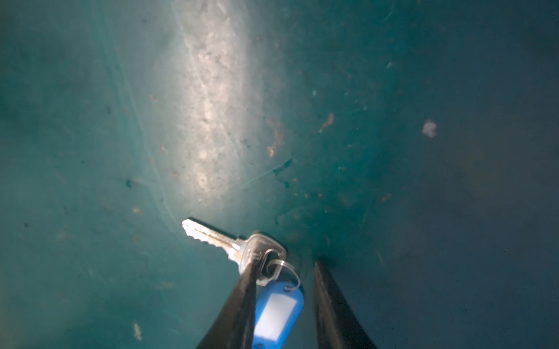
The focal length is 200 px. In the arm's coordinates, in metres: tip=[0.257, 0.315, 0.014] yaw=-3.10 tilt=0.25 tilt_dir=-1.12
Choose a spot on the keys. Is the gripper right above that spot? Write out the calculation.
Keys: pixel (248, 249)
Going straight down, the gripper lands at: (279, 267)
Gap right in the picture ≈ -0.015 m
Gap up in the picture ≈ 0.009 m
Picture right, in the arm's axes = (cos(yaw), sin(yaw)) = (cos(-3.10), sin(-3.10)) = (-0.999, -0.042)
Picture up, in the arm's axes = (-sin(yaw), cos(yaw)) = (0.042, -0.999)
Move = gap right × picture right + gap up × picture up = -0.015 × (-0.999, -0.042) + 0.009 × (0.042, -0.999) = (0.015, -0.008) m
New position = tip + move = (0.257, 0.315) + (0.015, -0.008) = (0.272, 0.307) m
Length of the move = √(0.015² + (-0.008)²) = 0.017 m
Lined up (within 0.02 m)? 0.017 < 0.02, so yes
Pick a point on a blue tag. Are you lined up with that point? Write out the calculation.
Blue tag: pixel (277, 311)
Going straight down, the gripper lands at: (279, 267)
Gap right in the picture ≈ 0.000 m
Gap up in the picture ≈ -0.019 m
Picture right, in the arm's axes = (cos(yaw), sin(yaw)) = (cos(-3.10), sin(-3.10)) = (-0.999, -0.042)
Picture up, in the arm's axes = (-sin(yaw), cos(yaw)) = (0.042, -0.999)
Move = gap right × picture right + gap up × picture up = 0.000 × (-0.999, -0.042) + (-0.019) × (0.042, -0.999) = (-0.001, 0.019) m
New position = tip + move = (0.257, 0.315) + (-0.001, 0.019) = (0.256, 0.334) m
Length of the move = √((-0.001)² + 0.019²) = 0.019 m
Lined up (within 0.02 m)? 0.019 < 0.02, so yes
